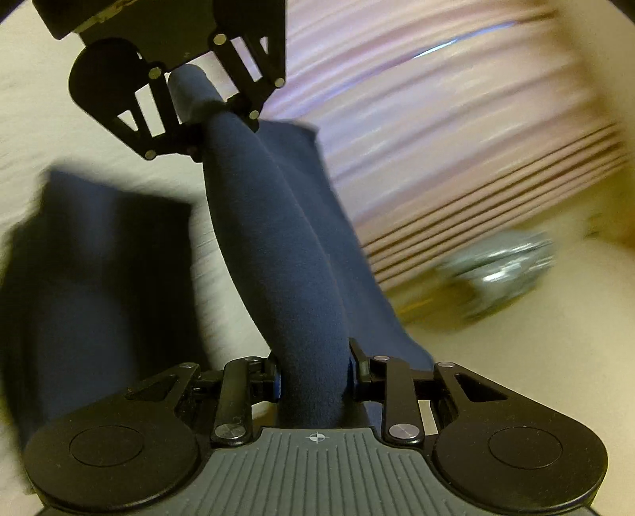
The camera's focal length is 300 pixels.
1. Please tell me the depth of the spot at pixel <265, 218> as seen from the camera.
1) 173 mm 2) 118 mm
2
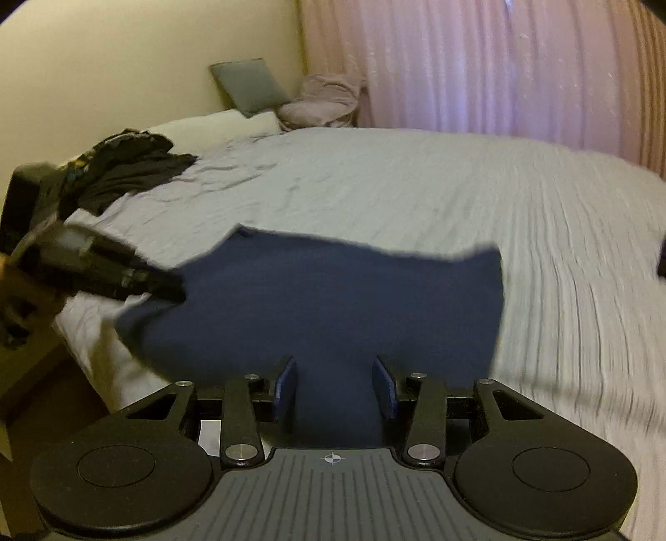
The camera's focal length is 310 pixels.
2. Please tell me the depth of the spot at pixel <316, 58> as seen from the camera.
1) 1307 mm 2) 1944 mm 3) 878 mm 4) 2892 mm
2
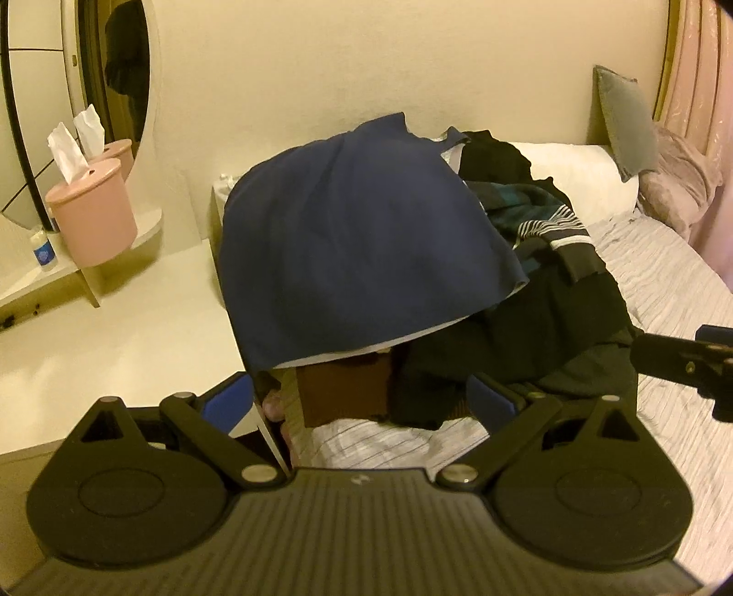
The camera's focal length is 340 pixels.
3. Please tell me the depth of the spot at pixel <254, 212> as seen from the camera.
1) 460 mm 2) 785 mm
1
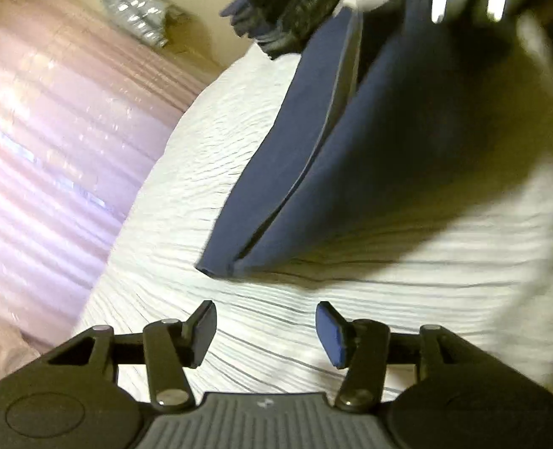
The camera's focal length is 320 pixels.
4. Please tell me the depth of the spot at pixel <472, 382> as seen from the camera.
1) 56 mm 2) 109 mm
1
